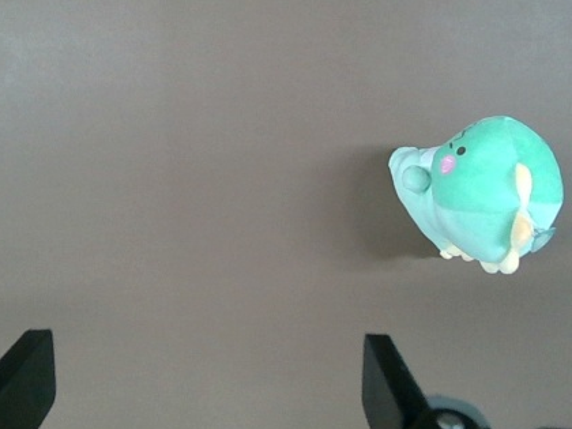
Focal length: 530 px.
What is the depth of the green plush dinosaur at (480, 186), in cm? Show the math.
Physical span ≈ 12.5 cm
Endpoints: (461, 132), (510, 272)
Span in pixels = √((510 − 461)² + (272 − 132)²) = 148 px
Depth = focal length × physical span / span in pixels = 530 × 12.5 / 148 = 44.8 cm
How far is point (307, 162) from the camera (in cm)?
60.4
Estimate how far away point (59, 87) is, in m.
0.603
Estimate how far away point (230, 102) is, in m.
0.600
